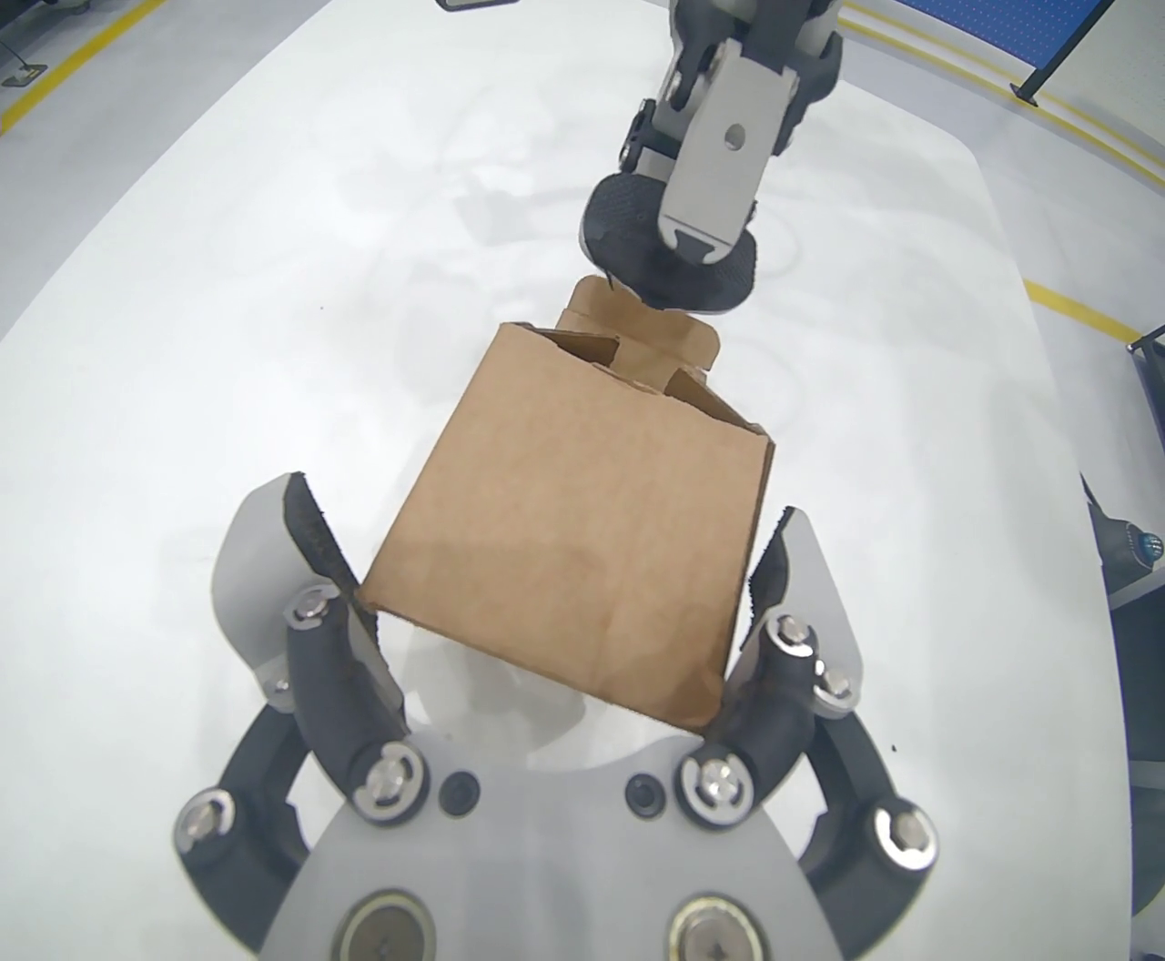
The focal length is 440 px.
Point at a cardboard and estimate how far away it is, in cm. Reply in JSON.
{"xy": [572, 531], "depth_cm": 9.8}
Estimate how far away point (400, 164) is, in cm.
24.8
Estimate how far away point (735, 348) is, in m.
0.239
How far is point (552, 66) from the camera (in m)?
0.311
